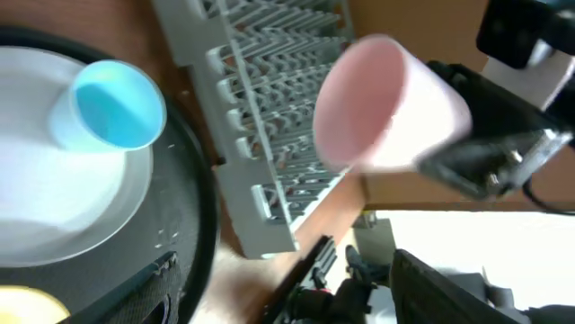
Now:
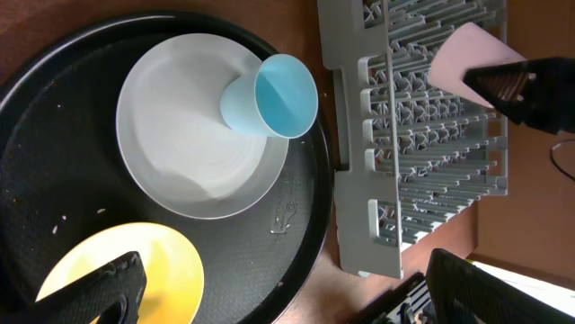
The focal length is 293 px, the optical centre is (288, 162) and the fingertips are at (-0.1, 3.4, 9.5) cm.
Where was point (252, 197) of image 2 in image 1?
[121, 218]
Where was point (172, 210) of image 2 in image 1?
[16, 263]
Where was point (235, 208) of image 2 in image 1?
[103, 235]
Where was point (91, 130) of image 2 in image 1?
out of view
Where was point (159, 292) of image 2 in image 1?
out of view
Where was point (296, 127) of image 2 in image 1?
[146, 135]
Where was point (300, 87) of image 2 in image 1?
[136, 93]
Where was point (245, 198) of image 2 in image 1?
[114, 221]
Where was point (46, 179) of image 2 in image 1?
out of view
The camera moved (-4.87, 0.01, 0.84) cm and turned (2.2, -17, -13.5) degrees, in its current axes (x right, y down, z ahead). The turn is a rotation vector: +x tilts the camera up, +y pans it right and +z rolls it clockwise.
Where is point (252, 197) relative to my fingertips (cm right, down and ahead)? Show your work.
Match in image 1: (121, 218)
Lens distortion: small
Corrected for the turn = (121, 218) rotated by (-2.2, 17, 13.5) degrees = (212, 196)
Parallax in x = 212 - 252 = -40 px
Pixels from centre = 212 - 288 = -76 px
Depth = (focal length * move right - pixels from centre * move ahead) / parallax = (293 * (-4.87) - (-76) * 0.84) / (-40) = (-1426.91 - (-63.84)) / (-40) = -1363.07 / (-40) = 34.1 cm
Right of the camera = (x - centre x) * depth / focal length = (252 - 288) * 34.1 / 293 = -4.2 cm
Down from the camera = (y - centre y) * depth / focal length = (197 - 162) * 34.1 / 293 = 4.1 cm
From the fingertips = (right, down, depth) - fingertips = (-4.2, 4.1, 34.1) - (-0.1, 3.4, 9.5) = (-4.1, 0.7, 24.6) cm
Between the fingers? no
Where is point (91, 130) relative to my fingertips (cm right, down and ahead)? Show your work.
Match in image 1: out of view, so can't triangulate
Depth: about 25.0 cm
Right of the camera: about -17.0 cm
Down from the camera: about -2.7 cm
From the fingertips = (right, down, depth) - fingertips = (-17.0, -2.7, 25.0) - (-0.1, 3.4, 9.5) = (-16.9, -6.1, 15.5) cm
Between the fingers? no
